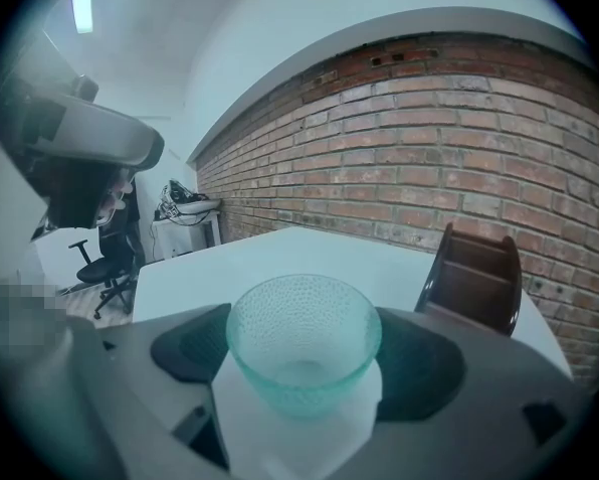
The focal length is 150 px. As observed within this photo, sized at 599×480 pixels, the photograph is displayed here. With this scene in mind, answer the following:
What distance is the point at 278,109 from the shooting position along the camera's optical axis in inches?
23.63

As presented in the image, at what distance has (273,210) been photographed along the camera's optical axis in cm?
79.2

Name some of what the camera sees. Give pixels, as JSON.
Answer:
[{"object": "teal pebbled glass cup", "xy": [303, 342]}, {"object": "brown wooden organizer", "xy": [473, 282]}]

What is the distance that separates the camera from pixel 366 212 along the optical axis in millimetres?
472

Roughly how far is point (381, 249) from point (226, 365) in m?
0.445

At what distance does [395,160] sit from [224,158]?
1221mm

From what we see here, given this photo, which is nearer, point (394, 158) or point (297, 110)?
point (394, 158)

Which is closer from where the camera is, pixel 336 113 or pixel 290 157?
pixel 336 113

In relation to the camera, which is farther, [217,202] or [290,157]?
[217,202]

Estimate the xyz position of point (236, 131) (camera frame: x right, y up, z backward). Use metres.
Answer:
(-0.441, 0.755, -0.880)

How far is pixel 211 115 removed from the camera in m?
0.812

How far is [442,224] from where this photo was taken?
0.324 metres

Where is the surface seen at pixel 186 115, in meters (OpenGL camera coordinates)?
(-1.500, 1.632, -1.371)

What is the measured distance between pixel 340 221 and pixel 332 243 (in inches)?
4.28

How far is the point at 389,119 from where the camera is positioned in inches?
13.36

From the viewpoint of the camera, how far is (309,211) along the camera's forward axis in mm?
635

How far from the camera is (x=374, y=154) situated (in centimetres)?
40.5

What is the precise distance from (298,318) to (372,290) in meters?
0.196
